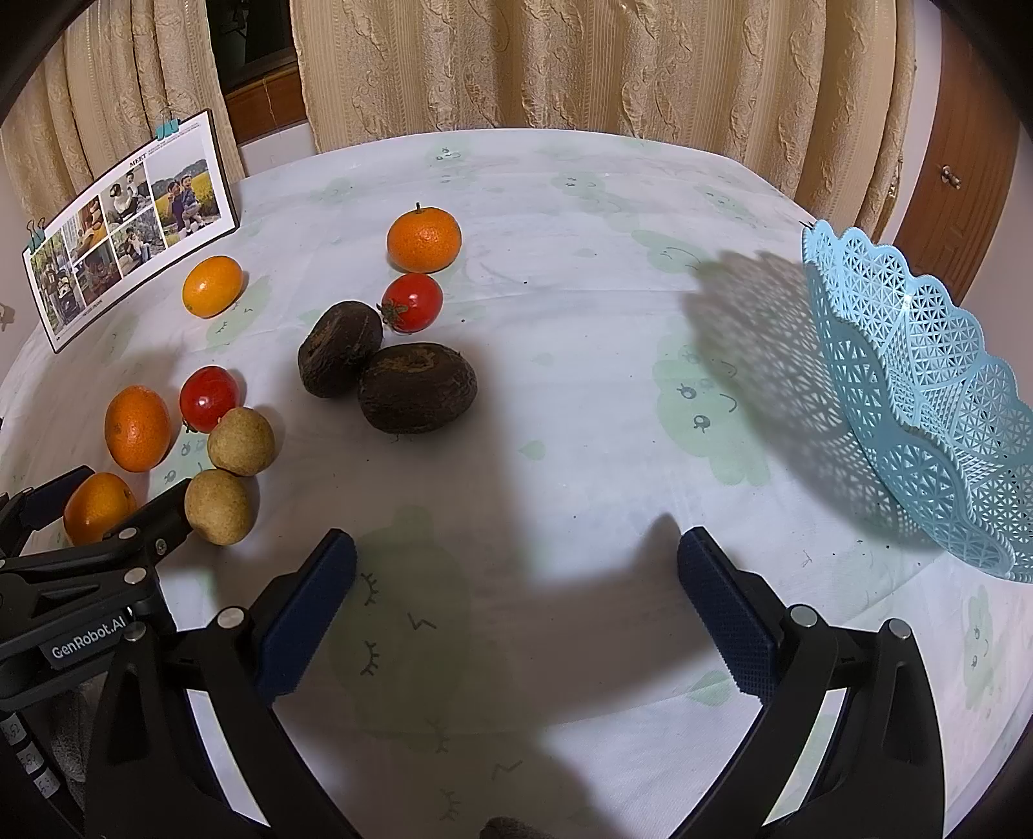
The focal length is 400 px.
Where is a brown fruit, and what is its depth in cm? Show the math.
Position in the image: (414, 388)
Edge pixels: (358, 395), (476, 381)
Size in the image = sqrt((476 - 358)^2 + (395 - 381)^2) = 119 px
Real size: about 3.9 cm
Distance from the camera = focal length * real size / size in the image = 400 * 3.9 / 119 = 13.1 cm
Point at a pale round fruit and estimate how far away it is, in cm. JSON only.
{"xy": [217, 505], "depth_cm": 10.0}
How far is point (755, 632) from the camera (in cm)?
6.1
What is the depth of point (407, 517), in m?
0.119
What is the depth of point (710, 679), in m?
0.085
